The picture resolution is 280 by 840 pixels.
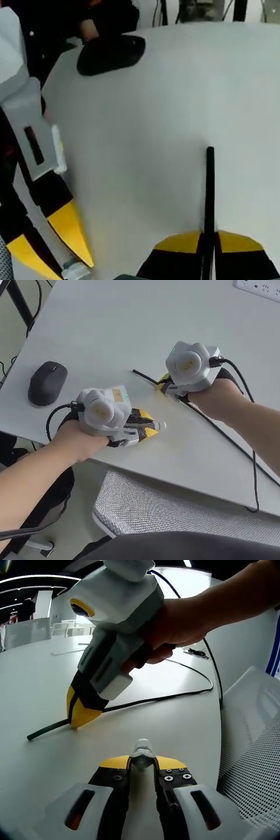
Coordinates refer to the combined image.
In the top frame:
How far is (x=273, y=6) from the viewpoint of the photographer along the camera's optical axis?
6.392 feet

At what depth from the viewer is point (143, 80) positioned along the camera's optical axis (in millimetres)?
215

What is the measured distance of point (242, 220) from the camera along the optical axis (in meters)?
0.11

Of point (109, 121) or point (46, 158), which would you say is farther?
point (109, 121)

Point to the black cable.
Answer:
[211,187]

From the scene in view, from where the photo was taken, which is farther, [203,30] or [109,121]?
[203,30]

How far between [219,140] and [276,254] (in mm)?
105

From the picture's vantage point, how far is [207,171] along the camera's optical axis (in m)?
0.14

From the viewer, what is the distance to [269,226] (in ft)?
0.34

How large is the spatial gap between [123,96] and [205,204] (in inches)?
5.57

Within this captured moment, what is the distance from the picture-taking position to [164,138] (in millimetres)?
165

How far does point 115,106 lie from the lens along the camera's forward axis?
20.2 cm

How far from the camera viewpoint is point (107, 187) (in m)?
0.15

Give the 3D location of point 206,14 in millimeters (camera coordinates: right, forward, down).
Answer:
(643, 1756, -1446)

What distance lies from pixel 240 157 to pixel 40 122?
0.15 m

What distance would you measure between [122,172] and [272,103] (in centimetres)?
16.1

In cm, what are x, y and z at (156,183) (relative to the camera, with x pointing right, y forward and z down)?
(1.2, 14.5, 3.4)

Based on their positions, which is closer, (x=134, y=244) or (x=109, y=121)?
(x=134, y=244)
